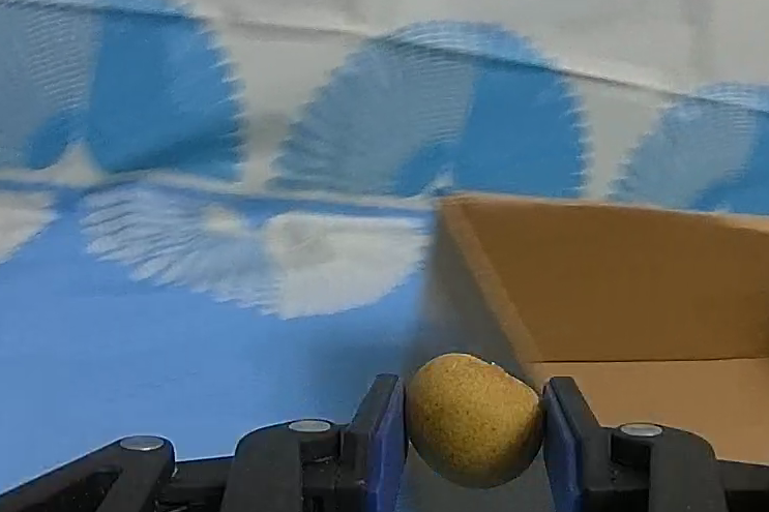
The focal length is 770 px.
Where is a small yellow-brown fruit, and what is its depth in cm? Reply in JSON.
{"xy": [474, 420], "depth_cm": 13.2}
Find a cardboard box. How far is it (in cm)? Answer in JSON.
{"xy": [756, 336], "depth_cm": 49.3}
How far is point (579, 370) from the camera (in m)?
0.453
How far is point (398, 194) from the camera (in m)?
0.638
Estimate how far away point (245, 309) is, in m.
0.480
